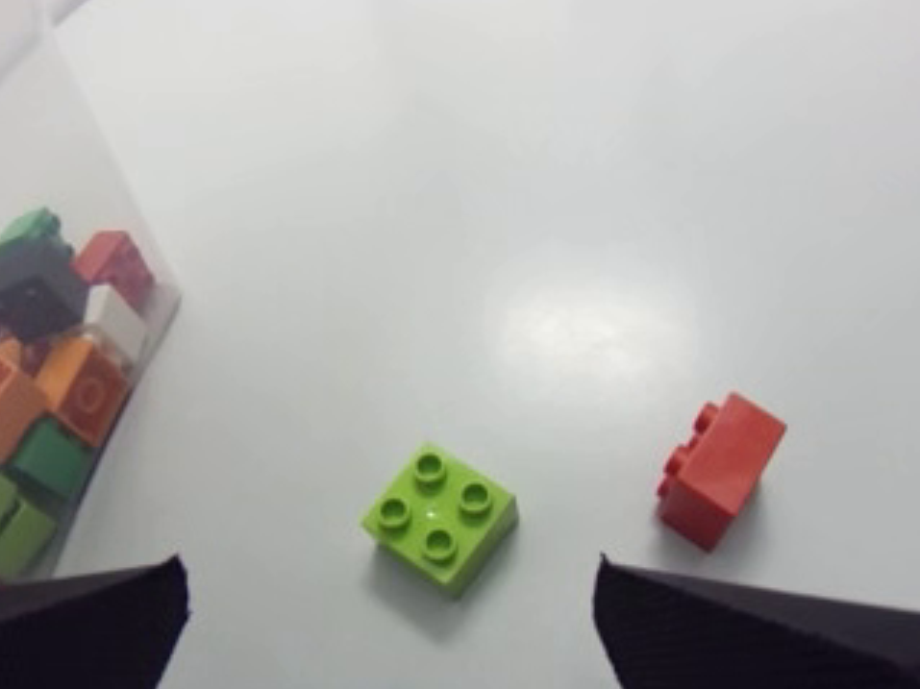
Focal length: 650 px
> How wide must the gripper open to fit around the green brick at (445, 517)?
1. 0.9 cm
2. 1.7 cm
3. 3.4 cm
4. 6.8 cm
3. 3.4 cm
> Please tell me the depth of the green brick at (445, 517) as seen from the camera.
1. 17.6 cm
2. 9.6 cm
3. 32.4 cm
1. 17.6 cm
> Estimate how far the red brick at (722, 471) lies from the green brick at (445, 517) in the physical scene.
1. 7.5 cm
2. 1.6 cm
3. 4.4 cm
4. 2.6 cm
1. 7.5 cm
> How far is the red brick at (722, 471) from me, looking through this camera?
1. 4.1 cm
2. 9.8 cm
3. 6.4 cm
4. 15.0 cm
4. 15.0 cm
